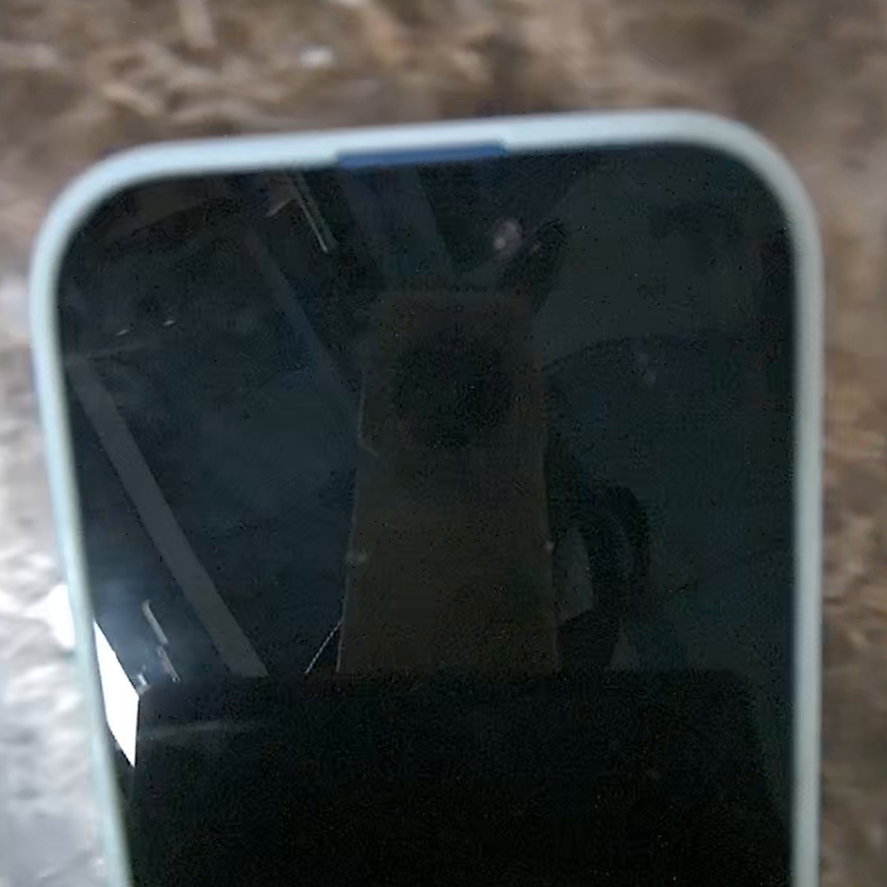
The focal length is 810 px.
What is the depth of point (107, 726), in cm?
9.2
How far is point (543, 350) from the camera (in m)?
0.09
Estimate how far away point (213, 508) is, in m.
0.09
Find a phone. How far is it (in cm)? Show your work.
Pixel: (429, 372)
Edge pixels: (90, 687), (818, 687)
Size in pixels = 818 - 90 = 728 px
Physical size ≈ 8.3 cm
Distance = focal length × physical size / size in pixels = 810 × 8.3 / 728 = 9.2 cm
